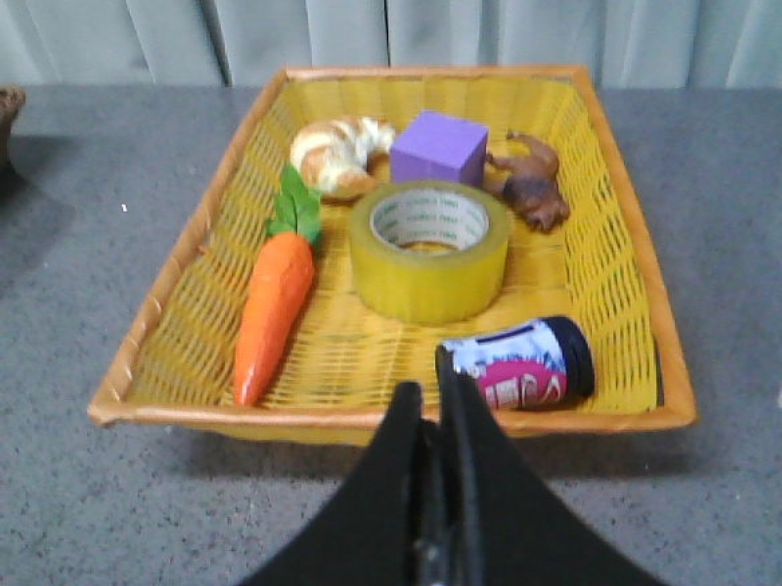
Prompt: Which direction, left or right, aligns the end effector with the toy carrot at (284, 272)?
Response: Left, that's it.

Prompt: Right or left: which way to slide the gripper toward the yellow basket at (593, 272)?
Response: Going by the photo, right.

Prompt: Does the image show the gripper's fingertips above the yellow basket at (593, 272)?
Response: No.

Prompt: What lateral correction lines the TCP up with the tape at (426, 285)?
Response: 0.4 cm left, approximately.

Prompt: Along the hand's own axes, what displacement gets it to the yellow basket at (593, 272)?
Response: You'd move 10.8 cm right, 9.8 cm down and 31.1 cm forward.

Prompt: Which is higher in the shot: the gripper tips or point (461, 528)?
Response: The gripper tips are higher in the shot.

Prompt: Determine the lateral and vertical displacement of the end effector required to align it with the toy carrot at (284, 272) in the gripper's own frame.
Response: In the end effector's frame, pointing the fingers straight at the toy carrot at (284, 272) calls for a shift of 9.7 cm left and 9.6 cm down.

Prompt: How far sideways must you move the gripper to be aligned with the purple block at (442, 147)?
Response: 0.8 cm right, approximately.

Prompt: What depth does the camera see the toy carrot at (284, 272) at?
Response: I'd estimate 43.5 cm.

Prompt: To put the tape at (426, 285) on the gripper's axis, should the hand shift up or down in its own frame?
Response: For pointing at the tape at (426, 285), the required vertical shift in the gripper frame is down.

